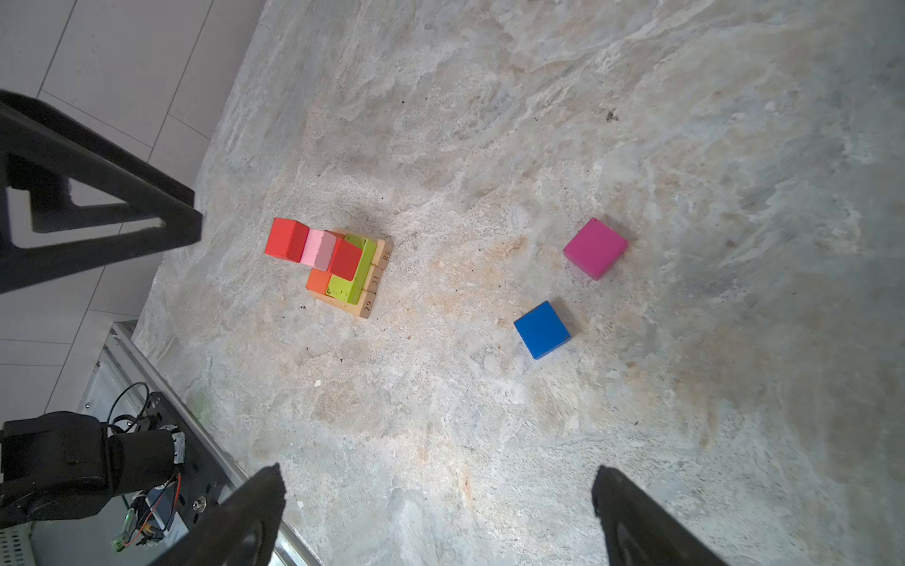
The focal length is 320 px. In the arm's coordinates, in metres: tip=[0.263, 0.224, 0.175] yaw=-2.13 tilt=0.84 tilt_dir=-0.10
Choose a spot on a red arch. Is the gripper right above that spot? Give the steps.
Red arch: at (345, 258)
Going straight down, the gripper lands at: (530, 433)
Gap right in the image ≈ -0.140 m
Gap up in the image ≈ 0.137 m
Image right, in the arm's axes = (cos(yaw), sin(yaw)) = (cos(-2.13), sin(-2.13)) = (-0.531, -0.848)
Image up, in the arm's axes = (-sin(yaw), cos(yaw)) = (0.848, -0.531)
Move = gap right × image right + gap up × image up = -0.140 × (-0.531, -0.848) + 0.137 × (0.848, -0.531) = (0.191, 0.046) m
New position = tip + move = (0.263, 0.224) + (0.191, 0.046) = (0.454, 0.270) m
Length of the move = √(0.191² + 0.046²) = 0.196 m
Lined up (within 0.02 m)? 0.196 ≥ 0.02, so no
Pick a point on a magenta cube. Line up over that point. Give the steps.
Magenta cube: at (595, 248)
Going straight down, the gripper lands at: (530, 433)
Gap right in the image ≈ 0.058 m
Gap up in the image ≈ 0.118 m
Image right, in the arm's axes = (cos(yaw), sin(yaw)) = (cos(-2.13), sin(-2.13)) = (-0.531, -0.848)
Image up, in the arm's axes = (-sin(yaw), cos(yaw)) = (0.848, -0.531)
Move = gap right × image right + gap up × image up = 0.058 × (-0.531, -0.848) + 0.118 × (0.848, -0.531) = (0.069, -0.112) m
New position = tip + move = (0.263, 0.224) + (0.069, -0.112) = (0.332, 0.112) m
Length of the move = √(0.069² + (-0.112)²) = 0.132 m
Lined up before the move (within 0.02 m)? 0.132 ≥ 0.02, so no
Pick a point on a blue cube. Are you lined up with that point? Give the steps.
Blue cube: at (542, 329)
Going straight down, the gripper lands at: (530, 433)
Gap right in the image ≈ 0.018 m
Gap up in the image ≈ 0.068 m
Image right, in the arm's axes = (cos(yaw), sin(yaw)) = (cos(-2.13), sin(-2.13)) = (-0.531, -0.848)
Image up, in the arm's axes = (-sin(yaw), cos(yaw)) = (0.848, -0.531)
Move = gap right × image right + gap up × image up = 0.018 × (-0.531, -0.848) + 0.068 × (0.848, -0.531) = (0.048, -0.051) m
New position = tip + move = (0.263, 0.224) + (0.048, -0.051) = (0.311, 0.173) m
Length of the move = √(0.048² + (-0.051)²) = 0.070 m
Lined up (within 0.02 m)? 0.070 ≥ 0.02, so no
